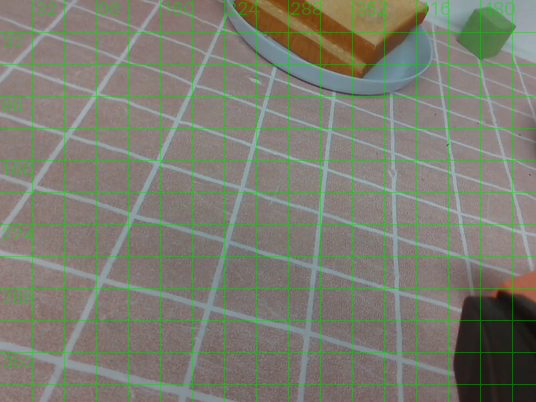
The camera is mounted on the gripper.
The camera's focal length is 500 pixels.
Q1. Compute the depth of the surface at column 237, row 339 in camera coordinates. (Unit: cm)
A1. 22.4

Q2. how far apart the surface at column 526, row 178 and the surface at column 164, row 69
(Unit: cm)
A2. 27.9

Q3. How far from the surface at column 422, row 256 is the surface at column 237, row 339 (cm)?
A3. 12.8

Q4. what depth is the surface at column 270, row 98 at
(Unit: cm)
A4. 35.1

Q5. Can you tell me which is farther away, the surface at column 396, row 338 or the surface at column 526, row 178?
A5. surface at column 526, row 178

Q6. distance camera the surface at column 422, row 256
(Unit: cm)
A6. 29.2

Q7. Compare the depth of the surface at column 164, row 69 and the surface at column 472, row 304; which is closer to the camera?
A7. surface at column 472, row 304

